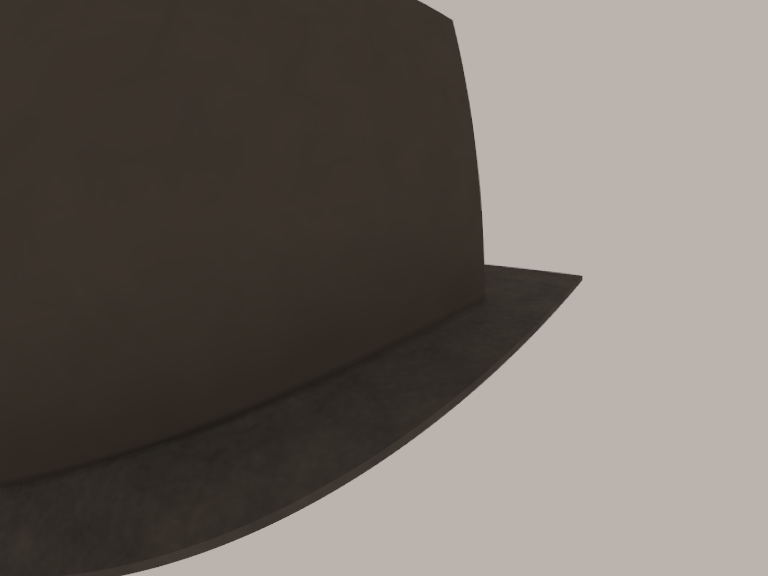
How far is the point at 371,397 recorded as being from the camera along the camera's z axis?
1183mm

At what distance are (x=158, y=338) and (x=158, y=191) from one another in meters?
0.540

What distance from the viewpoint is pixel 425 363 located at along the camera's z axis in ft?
4.632

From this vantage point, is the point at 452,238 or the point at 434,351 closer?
the point at 434,351

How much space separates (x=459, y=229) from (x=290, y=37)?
1558 millimetres

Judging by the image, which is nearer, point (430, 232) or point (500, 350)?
point (500, 350)

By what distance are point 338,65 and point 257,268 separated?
1.074 meters

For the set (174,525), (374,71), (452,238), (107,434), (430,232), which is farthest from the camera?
(452,238)

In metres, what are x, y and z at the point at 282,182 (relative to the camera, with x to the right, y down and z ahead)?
(-0.420, -0.437, 1.099)

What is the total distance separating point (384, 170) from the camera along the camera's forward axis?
4.694 feet

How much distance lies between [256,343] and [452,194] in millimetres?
1477

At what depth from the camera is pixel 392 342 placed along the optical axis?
163.5 cm

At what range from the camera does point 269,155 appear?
40.90 inches

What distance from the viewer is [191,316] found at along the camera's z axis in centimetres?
93.0

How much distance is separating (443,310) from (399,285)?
46.0 cm

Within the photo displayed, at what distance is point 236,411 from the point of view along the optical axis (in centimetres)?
108.0

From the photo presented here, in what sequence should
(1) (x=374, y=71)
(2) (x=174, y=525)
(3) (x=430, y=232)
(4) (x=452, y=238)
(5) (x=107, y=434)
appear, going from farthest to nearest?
(4) (x=452, y=238) > (3) (x=430, y=232) > (1) (x=374, y=71) > (5) (x=107, y=434) > (2) (x=174, y=525)

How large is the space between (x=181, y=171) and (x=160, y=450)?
1105 millimetres

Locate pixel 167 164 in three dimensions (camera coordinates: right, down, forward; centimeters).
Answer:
(-78.7, -44.9, 78.2)

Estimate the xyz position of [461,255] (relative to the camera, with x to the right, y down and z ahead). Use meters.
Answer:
(0.539, -0.226, 1.961)

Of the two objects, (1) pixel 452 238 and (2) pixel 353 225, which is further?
(1) pixel 452 238

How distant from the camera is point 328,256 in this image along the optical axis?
4.252 feet

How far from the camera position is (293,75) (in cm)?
101.7
